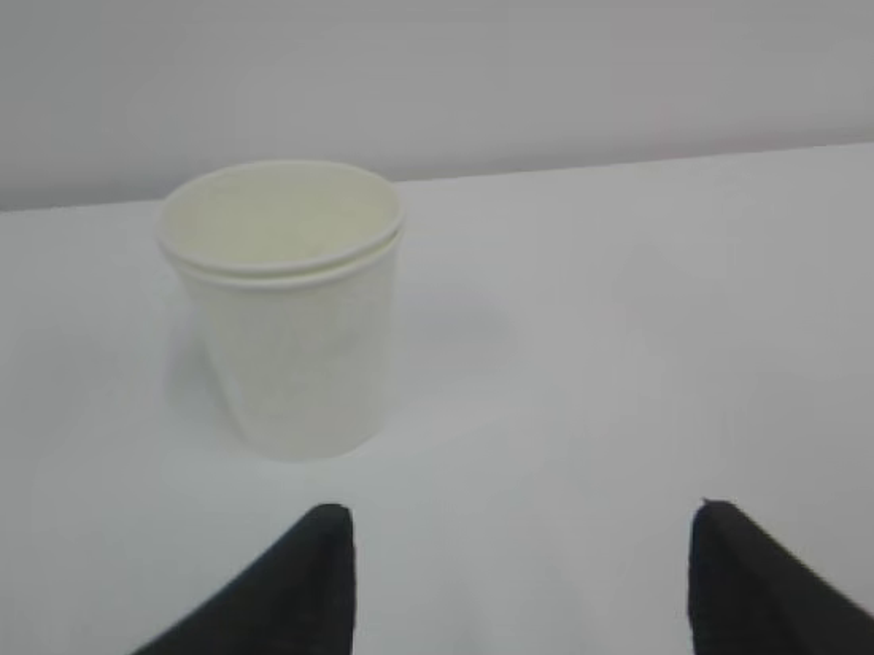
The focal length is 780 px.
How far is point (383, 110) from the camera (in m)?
0.453
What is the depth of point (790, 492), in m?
0.273
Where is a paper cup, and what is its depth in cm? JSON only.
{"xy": [285, 318], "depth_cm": 23.1}
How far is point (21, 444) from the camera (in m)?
0.274
